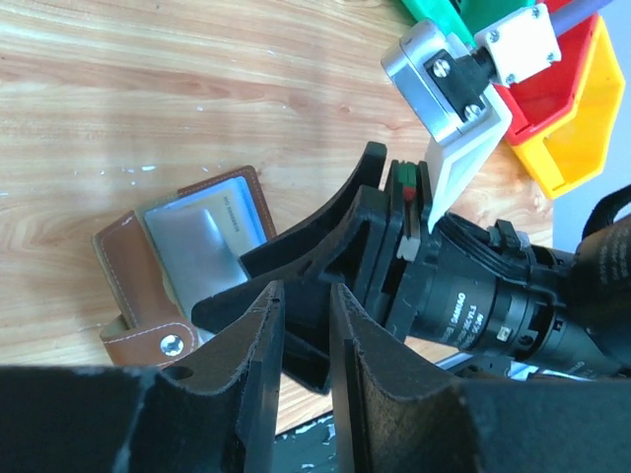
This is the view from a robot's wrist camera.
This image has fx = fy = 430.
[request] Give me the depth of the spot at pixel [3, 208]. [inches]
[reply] Roughly 8.6 inches.
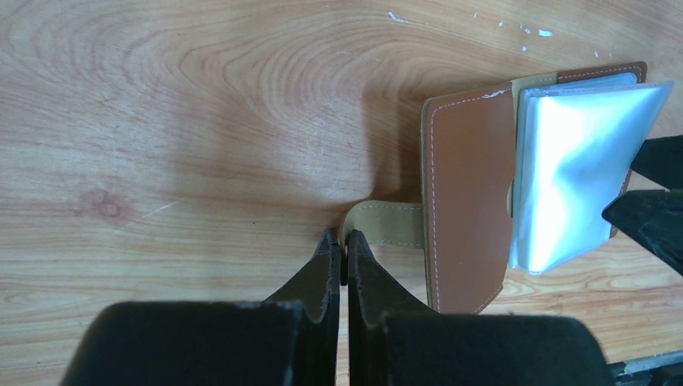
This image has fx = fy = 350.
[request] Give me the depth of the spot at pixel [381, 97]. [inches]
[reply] Roughly 5.6 inches.
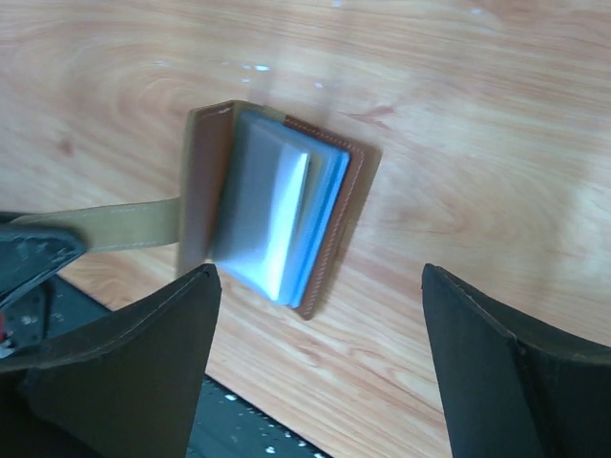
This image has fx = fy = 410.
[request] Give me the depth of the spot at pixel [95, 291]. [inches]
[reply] Roughly 13.6 inches.
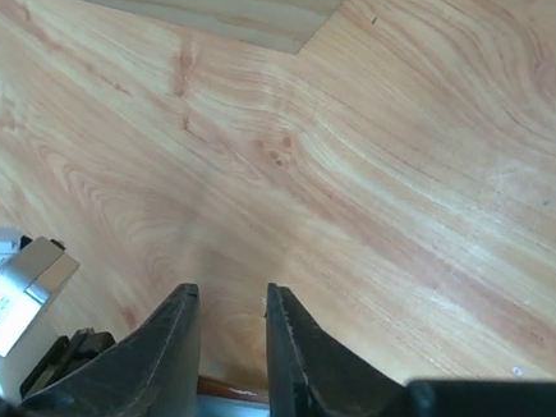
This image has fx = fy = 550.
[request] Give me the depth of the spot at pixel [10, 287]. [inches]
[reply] Roughly 8.6 inches.
